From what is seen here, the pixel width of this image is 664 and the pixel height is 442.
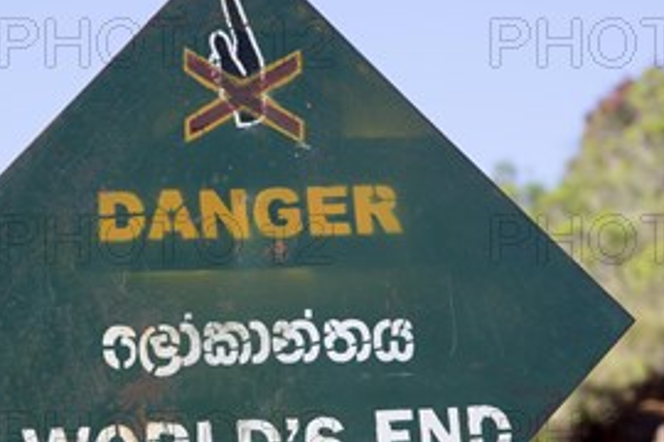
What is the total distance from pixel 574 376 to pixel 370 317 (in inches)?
23.6

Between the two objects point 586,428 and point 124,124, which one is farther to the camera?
point 586,428

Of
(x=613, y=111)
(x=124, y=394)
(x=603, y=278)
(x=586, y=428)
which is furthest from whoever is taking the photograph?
(x=613, y=111)

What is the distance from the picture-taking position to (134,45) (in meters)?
4.46

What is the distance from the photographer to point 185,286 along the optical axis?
429 centimetres

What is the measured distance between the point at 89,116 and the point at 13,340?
65 cm

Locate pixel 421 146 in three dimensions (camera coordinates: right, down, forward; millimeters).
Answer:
(245, -205, 4530)

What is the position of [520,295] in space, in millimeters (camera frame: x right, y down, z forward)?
(512, 205, 4505)

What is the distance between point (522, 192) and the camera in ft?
86.9

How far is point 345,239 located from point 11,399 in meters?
0.99

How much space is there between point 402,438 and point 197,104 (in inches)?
41.5

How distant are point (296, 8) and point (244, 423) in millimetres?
1180

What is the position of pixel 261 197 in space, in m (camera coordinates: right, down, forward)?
(-0.19, -0.06, 4.42)

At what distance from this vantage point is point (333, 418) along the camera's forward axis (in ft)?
14.0

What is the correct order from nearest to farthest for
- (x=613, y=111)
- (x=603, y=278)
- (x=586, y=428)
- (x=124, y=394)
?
(x=124, y=394) < (x=586, y=428) < (x=603, y=278) < (x=613, y=111)

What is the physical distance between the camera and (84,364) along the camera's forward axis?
4.21 meters

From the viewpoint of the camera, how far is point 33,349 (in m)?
4.21

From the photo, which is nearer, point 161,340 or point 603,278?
point 161,340

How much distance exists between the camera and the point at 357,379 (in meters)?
4.31

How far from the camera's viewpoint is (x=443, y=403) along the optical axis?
4.36 m

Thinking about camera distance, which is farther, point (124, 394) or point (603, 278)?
point (603, 278)

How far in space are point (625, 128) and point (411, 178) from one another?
1101 inches

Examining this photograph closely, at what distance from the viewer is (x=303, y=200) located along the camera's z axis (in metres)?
4.44
